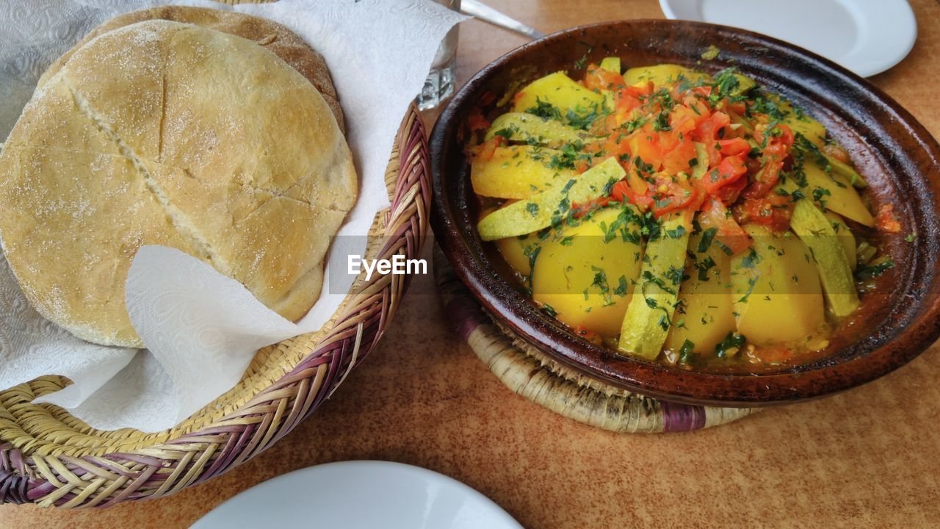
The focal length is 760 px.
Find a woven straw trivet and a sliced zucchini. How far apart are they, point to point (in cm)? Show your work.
Woven straw trivet: pixel (563, 379), depth ≈ 42.0 cm
Sliced zucchini: pixel (655, 290), depth ≈ 38.5 cm
Offset across the image ≈ 6.6 cm
Depth offset = 42.0 - 38.5 = 3.5 cm
Distance = √(offset across the image² + depth offset²) = √(6.6² + 3.5²) = 7.5 cm
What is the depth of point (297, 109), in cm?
42.1
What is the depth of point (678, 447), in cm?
41.3
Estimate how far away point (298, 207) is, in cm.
41.7
